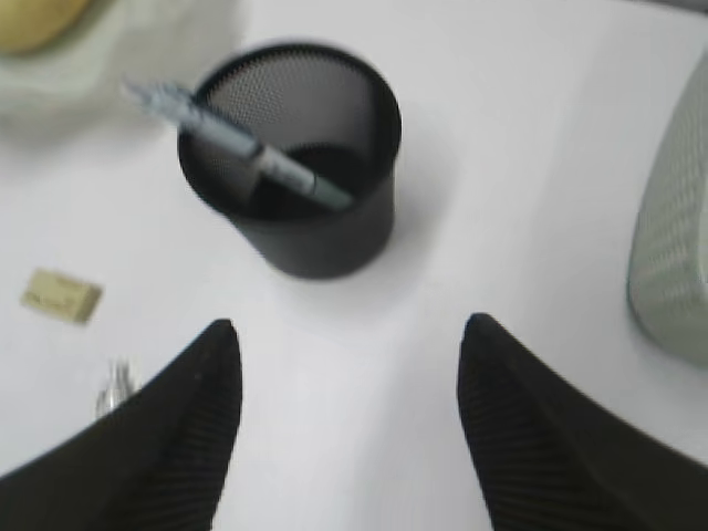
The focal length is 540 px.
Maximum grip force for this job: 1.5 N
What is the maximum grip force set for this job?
1.5 N
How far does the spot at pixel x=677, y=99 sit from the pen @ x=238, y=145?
Roughly 23.9 cm in a straight line.
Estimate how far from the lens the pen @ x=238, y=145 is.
Depth: 22.2 cm.
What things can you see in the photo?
There is a black mesh cup with a pen-like object in it, a small tan block, a small whitish-grey item partly hidden by a gripper finger, a pale container at the right, a pale item with something yellowish at the top left, and two dark gripper fingers on a white surface.
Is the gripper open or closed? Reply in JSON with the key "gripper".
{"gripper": "open"}
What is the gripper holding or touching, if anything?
The gripper doesn't appear to be holding or touching anything.
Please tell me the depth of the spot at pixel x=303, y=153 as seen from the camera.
I'd estimate 28.8 cm.
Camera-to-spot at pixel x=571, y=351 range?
Approximately 26.0 cm.
